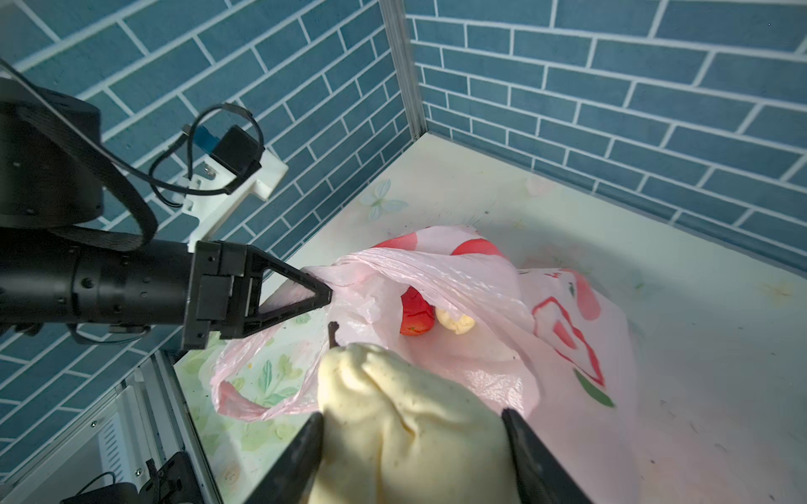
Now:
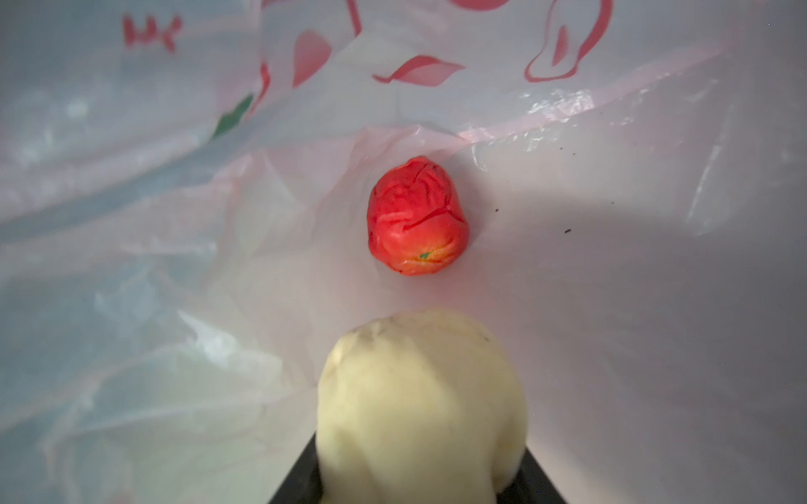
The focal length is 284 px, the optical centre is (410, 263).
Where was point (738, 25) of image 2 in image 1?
[582, 275]
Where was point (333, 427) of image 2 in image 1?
moved
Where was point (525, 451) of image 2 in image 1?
on the gripper
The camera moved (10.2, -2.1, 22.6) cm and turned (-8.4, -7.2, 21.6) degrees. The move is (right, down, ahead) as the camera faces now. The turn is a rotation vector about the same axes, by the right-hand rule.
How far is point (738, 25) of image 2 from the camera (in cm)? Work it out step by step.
In image 1: (582, 275)
Lens distortion: small, but non-square pixels can throw off triangulation
Estimated depth ~ 16.4 cm
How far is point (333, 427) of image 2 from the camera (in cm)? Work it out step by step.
In image 1: it moved, so can't triangulate
Estimated depth ~ 7.1 cm
